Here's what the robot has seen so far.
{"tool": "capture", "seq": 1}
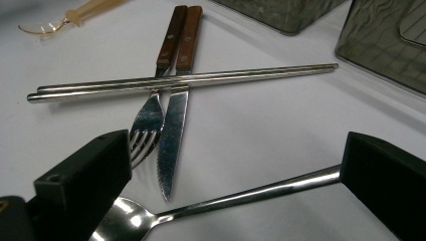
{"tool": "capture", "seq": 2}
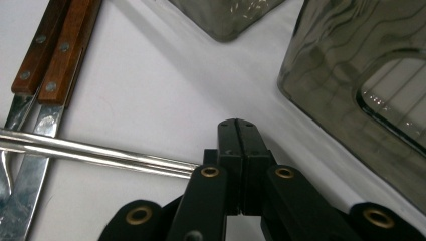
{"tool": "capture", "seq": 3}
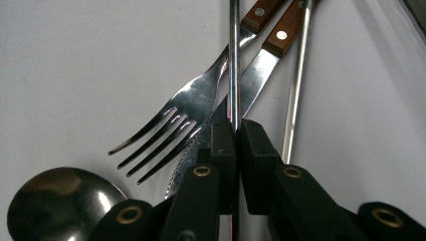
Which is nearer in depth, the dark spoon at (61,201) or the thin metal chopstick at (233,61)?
The dark spoon.
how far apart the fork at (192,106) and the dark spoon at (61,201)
Approximately 7.0cm.
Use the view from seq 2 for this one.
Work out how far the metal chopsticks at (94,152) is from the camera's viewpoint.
Approximately 11.5cm.
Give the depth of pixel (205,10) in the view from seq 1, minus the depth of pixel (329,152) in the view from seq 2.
14.3cm.
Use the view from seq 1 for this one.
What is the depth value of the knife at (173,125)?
Approximately 15.3cm.
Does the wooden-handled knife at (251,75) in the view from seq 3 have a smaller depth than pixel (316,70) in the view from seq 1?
Yes.
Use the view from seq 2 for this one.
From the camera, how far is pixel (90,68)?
Approximately 13.7cm.
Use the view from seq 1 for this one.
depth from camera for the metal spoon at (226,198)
Approximately 12.2cm.
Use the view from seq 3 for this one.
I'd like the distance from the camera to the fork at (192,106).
Approximately 11.5cm.
